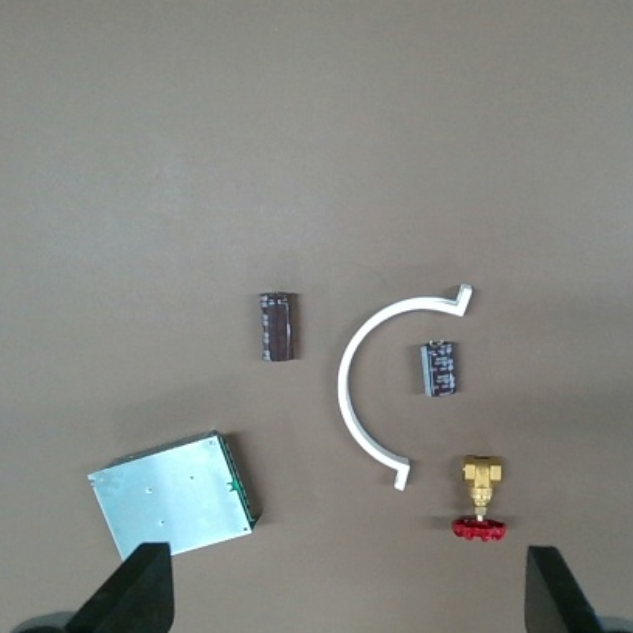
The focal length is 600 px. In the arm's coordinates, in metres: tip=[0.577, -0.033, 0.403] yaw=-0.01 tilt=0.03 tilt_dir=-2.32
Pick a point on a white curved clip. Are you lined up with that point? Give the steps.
White curved clip: at (455, 306)
Where the gripper would land: (385, 368)
Error right in the image ≈ 0.063 m
Error up in the image ≈ 0.060 m
Image right, in the arm's axes = (cos(yaw), sin(yaw)) = (cos(-0.01), sin(-0.01)) = (1.000, -0.010)
Image up, in the arm's axes = (-sin(yaw), cos(yaw)) = (0.010, 1.000)
Move = error right × image right + error up × image up = 0.063 × (1.000, -0.010) + 0.060 × (0.010, 1.000) = (0.064, 0.059) m
New position = tip + move = (0.577, -0.033) + (0.064, 0.059) = (0.641, 0.026) m
Length of the move = √(0.064² + 0.059²) = 0.087 m
Lined up (within 0.02 m)? 0.087 ≥ 0.02, so no
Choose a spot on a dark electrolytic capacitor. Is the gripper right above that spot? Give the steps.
Dark electrolytic capacitor: at (276, 304)
Where the gripper would land: (385, 368)
Error right in the image ≈ -0.096 m
Error up in the image ≈ 0.063 m
Image right, in the arm's axes = (cos(yaw), sin(yaw)) = (cos(-0.01), sin(-0.01)) = (1.000, -0.010)
Image up, in the arm's axes = (-sin(yaw), cos(yaw)) = (0.010, 1.000)
Move = error right × image right + error up × image up = -0.096 × (1.000, -0.010) + 0.063 × (0.010, 1.000) = (-0.095, 0.064) m
New position = tip + move = (0.577, -0.033) + (-0.095, 0.064) = (0.482, 0.031) m
Length of the move = √((-0.095)² + 0.064²) = 0.115 m
Lined up (within 0.02 m)? 0.115 ≥ 0.02, so no
